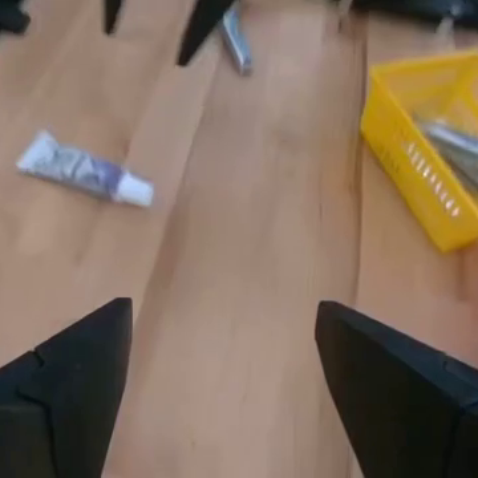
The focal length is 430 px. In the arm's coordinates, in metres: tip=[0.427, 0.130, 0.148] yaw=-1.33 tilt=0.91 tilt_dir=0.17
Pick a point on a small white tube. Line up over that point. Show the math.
Small white tube: pixel (53, 161)
Where the gripper would land: (187, 417)
Error right in the picture ≈ -0.099 m
Error up in the picture ≈ 0.165 m
Picture right, in the arm's axes = (cos(yaw), sin(yaw)) = (cos(-1.33), sin(-1.33)) = (0.238, -0.971)
Picture up, in the arm's axes = (-sin(yaw), cos(yaw)) = (0.971, 0.238)
Move = error right × picture right + error up × picture up = -0.099 × (0.238, -0.971) + 0.165 × (0.971, 0.238) = (0.137, 0.135) m
Target = tip + move = (0.427, 0.130) + (0.137, 0.135) = (0.564, 0.265) m
Length of the move = √(0.137² + 0.135²) = 0.192 m
Lined up before moving (within 0.02 m)? 0.192 ≥ 0.02, so no
